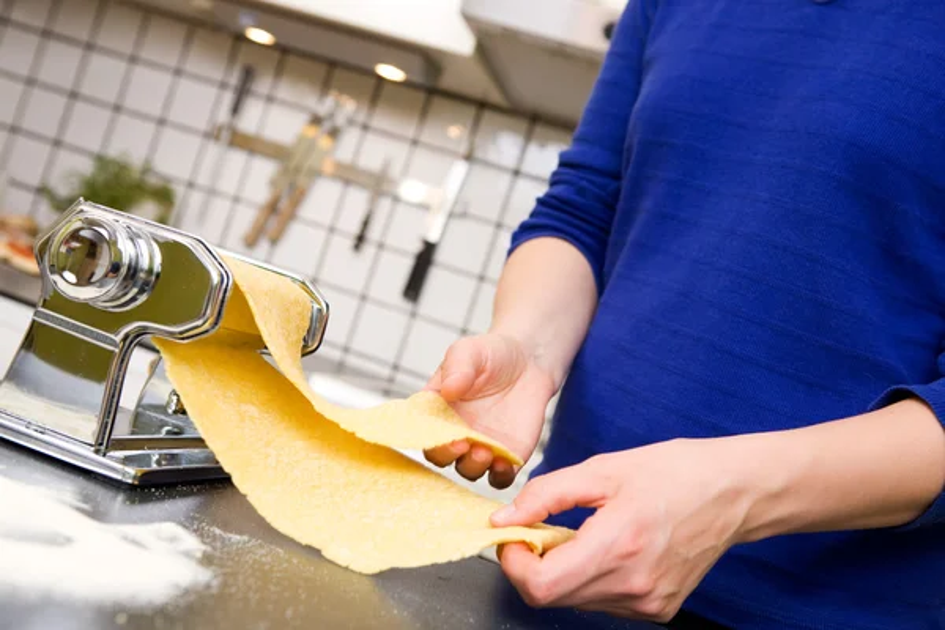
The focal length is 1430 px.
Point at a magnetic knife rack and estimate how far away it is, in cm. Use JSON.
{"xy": [344, 175], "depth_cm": 239.7}
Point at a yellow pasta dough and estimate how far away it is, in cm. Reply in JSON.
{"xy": [331, 449], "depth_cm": 107.4}
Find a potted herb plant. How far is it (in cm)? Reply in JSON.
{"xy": [117, 189], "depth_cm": 236.5}
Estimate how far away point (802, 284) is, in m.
1.193
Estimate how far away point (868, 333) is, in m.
1.177
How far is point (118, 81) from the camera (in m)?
2.490
